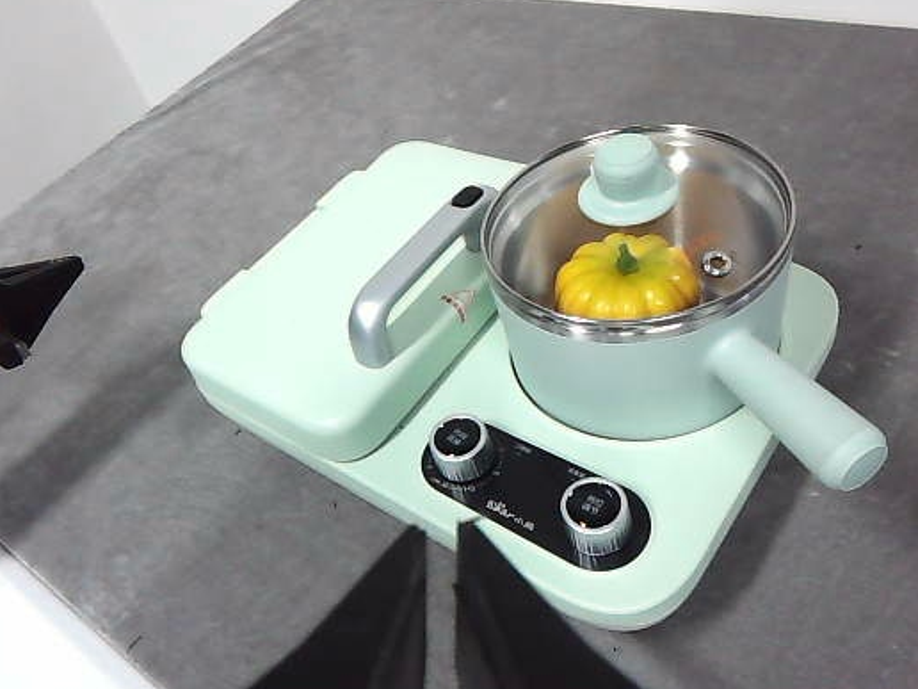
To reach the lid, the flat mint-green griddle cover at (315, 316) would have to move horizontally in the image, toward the right.
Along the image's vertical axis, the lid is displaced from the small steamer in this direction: up.
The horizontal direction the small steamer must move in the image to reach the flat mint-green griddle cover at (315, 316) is left.
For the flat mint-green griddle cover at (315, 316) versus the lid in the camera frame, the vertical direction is down.
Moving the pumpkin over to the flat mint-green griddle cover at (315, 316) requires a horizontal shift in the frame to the left.
